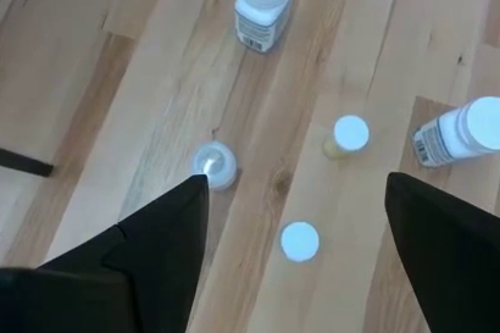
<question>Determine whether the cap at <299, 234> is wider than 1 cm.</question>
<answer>Yes.</answer>
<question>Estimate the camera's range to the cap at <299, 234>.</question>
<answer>About 27.4 cm.</answer>
